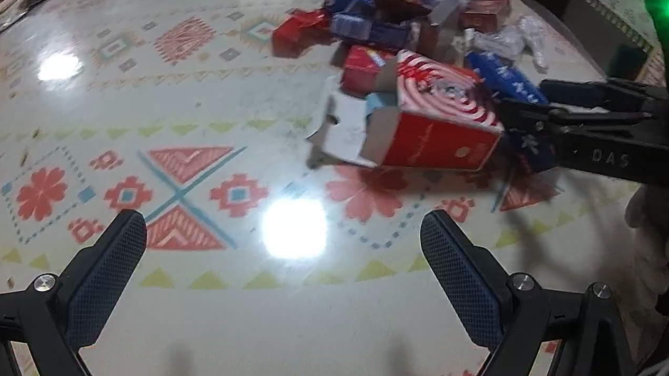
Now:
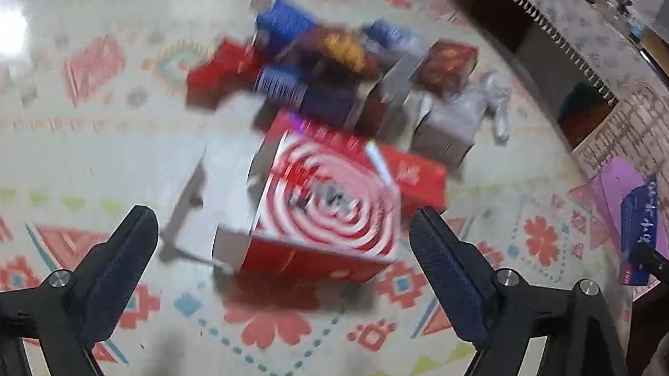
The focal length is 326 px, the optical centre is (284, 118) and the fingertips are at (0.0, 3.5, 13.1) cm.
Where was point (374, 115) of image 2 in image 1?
[428, 40]
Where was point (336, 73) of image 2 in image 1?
[392, 15]
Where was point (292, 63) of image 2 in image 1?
[357, 13]
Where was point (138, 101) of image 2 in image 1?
[231, 56]
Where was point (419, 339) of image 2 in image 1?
[498, 214]
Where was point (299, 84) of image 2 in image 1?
[365, 22]
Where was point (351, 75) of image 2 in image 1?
[404, 10]
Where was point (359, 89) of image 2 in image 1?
[412, 25]
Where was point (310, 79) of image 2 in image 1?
[373, 20]
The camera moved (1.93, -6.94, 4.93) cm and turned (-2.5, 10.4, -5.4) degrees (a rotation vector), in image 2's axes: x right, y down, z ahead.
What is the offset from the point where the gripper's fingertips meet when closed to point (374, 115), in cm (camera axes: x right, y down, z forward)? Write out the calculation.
Match in image 1: (428, 40)
Lens distortion: too large to triangulate
Depth by eye: about 23.2 cm
Right of the camera: about 6.6 cm
Down from the camera: about -0.2 cm
From the fingertips = (right, down, depth) - fingertips = (6.6, -0.2, 23.2) - (0.0, 3.5, 13.1) = (6.6, -3.7, 10.1) cm
Would the fingertips close on that exact spot? no
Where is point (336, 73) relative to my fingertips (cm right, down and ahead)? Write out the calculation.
Match in image 1: (392, 15)
Lens distortion: too large to triangulate
Depth by eye: about 23.4 cm
Right of the camera = (x - centre x) * depth / focal length = (336 - 284) * 23.4 / 326 = 3.7 cm
Down from the camera = (y - centre y) * depth / focal length = (73 - 118) * 23.4 / 326 = -3.2 cm
From the fingertips = (right, down, depth) - fingertips = (3.7, -3.2, 23.4) - (0.0, 3.5, 13.1) = (3.7, -6.7, 10.3) cm
Would the fingertips close on that exact spot? no
